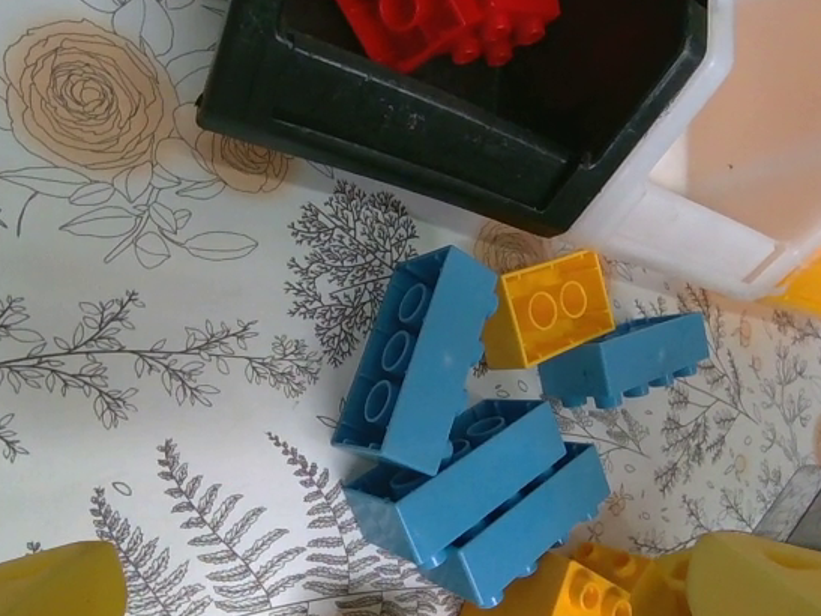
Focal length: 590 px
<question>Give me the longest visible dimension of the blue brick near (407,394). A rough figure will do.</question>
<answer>6 cm</answer>
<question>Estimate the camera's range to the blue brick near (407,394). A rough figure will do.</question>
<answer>16 cm</answer>
